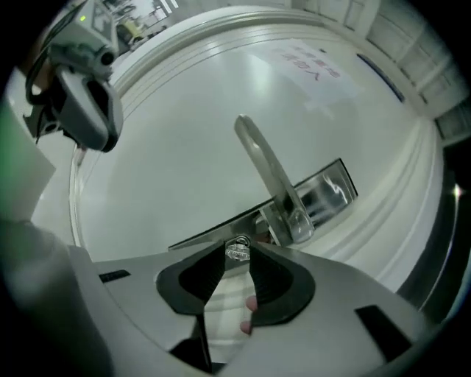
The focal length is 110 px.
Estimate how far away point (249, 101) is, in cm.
17.6
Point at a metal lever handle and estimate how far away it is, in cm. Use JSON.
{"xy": [296, 220], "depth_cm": 8.6}
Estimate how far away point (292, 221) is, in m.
0.088
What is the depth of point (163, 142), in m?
0.197
